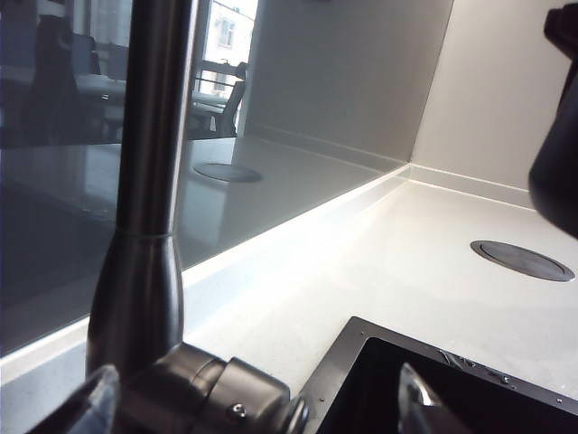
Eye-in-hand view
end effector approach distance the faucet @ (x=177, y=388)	1.9 in
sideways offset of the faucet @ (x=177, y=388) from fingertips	1.5 in to the left
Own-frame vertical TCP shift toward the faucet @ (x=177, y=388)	down
